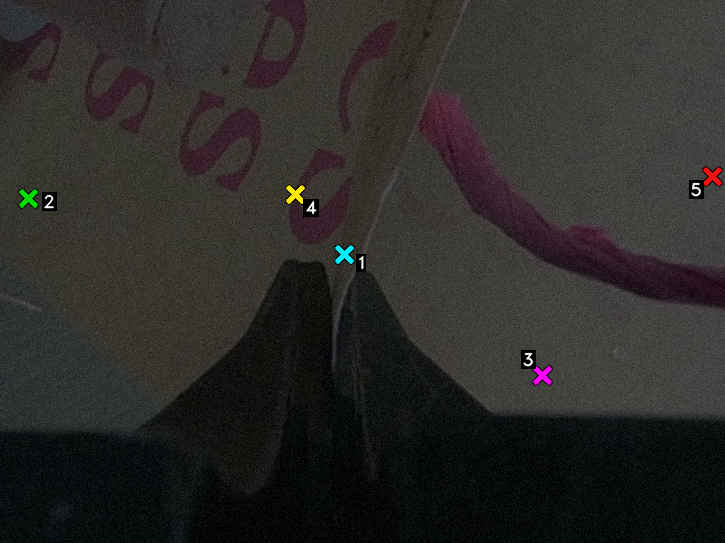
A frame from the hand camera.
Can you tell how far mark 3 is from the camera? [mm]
238 mm.
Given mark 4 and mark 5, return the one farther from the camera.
Mark 5.
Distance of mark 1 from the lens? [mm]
132 mm.
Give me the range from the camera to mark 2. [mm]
213 mm.
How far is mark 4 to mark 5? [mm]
142 mm.
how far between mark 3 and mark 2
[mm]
139 mm.
